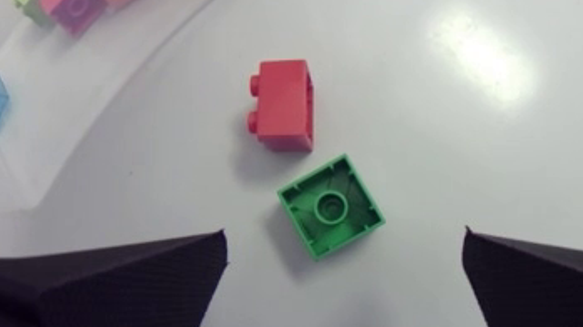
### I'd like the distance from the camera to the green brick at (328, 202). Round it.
15 centimeters.

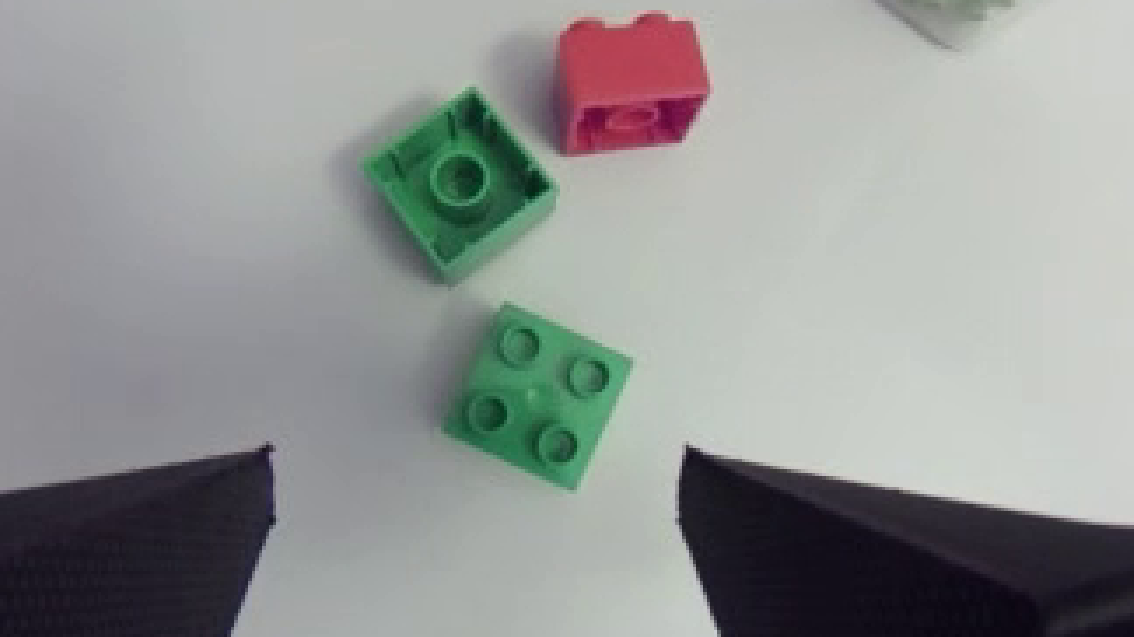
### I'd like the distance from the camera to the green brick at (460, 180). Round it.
19 centimeters.

